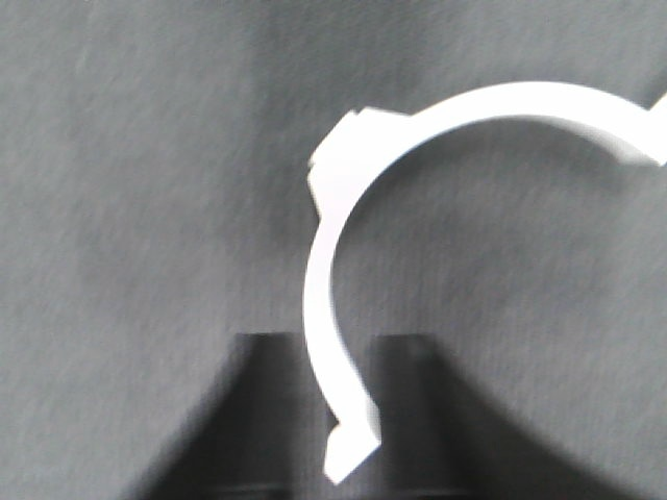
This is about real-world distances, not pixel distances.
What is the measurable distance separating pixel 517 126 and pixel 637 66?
0.036 metres

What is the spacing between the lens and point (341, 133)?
157 millimetres

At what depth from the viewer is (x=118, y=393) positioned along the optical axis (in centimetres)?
18.2

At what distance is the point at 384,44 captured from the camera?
0.503 ft

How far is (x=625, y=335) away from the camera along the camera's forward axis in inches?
6.31

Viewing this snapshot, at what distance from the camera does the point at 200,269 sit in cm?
17.2

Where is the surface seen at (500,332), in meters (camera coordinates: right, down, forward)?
(0.053, 0.032, 0.165)

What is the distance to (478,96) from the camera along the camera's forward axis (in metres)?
0.138

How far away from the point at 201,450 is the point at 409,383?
0.122ft

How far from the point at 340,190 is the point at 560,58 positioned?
74 mm

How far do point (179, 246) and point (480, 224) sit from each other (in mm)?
97

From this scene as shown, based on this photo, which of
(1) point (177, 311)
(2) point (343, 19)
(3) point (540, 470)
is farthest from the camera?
(1) point (177, 311)

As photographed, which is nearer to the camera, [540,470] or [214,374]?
[540,470]

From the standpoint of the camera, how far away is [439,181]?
0.521 ft

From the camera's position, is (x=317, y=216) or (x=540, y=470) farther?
(x=317, y=216)

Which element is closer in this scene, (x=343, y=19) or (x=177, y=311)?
(x=343, y=19)

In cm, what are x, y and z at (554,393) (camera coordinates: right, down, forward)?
(7.1, 5.1, 16.5)

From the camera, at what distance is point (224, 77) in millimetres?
160

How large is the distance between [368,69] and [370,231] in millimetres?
50

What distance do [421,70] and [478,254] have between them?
59 mm

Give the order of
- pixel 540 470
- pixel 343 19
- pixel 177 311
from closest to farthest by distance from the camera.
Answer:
pixel 540 470 < pixel 343 19 < pixel 177 311

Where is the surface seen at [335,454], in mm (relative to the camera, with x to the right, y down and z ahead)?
(1, 68, 160)

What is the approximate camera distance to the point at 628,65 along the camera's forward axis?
147 mm
